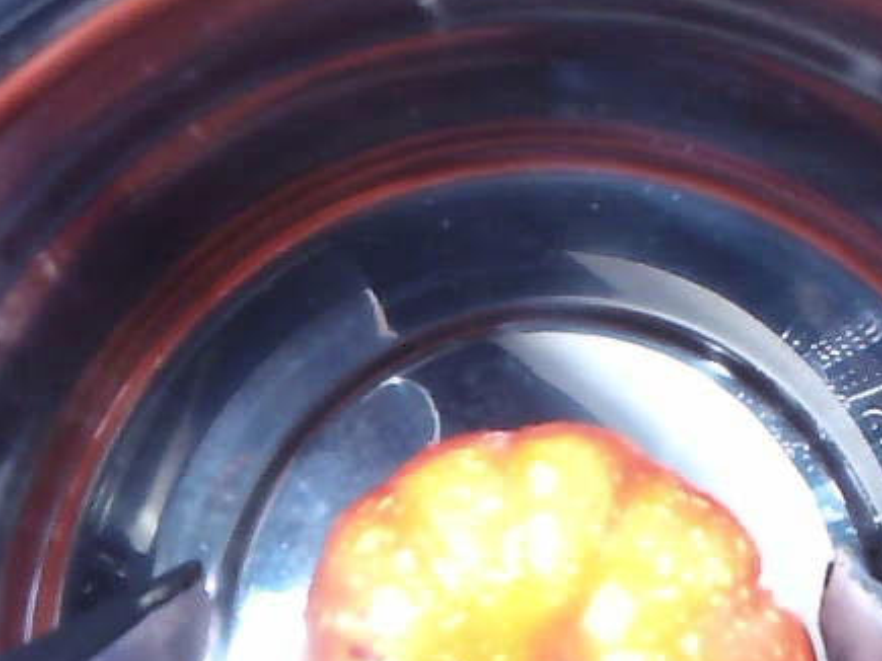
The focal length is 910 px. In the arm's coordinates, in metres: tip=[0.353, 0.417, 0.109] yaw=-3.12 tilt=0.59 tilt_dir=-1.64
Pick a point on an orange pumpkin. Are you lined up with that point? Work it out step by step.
Orange pumpkin: at (564, 635)
Spot straight below the gripper: (518, 585)
Error right in the image ≈ 0.004 m
Error up in the image ≈ -0.006 m
Image right, in the arm's axes = (cos(yaw), sin(yaw)) = (cos(-3.12), sin(-3.12)) = (-1.000, -0.022)
Image up, in the arm's axes = (-sin(yaw), cos(yaw)) = (0.022, -1.000)
Move = error right × image right + error up × image up = 0.004 × (-1.000, -0.022) + (-0.006) × (0.022, -1.000) = (-0.004, 0.006) m
Target = tip + move = (0.353, 0.417) + (-0.004, 0.006) = (0.349, 0.423) m
Length of the move = √((-0.004)² + 0.006²) = 0.007 m
Lined up (within 0.02 m)? 0.007 < 0.02, so yes
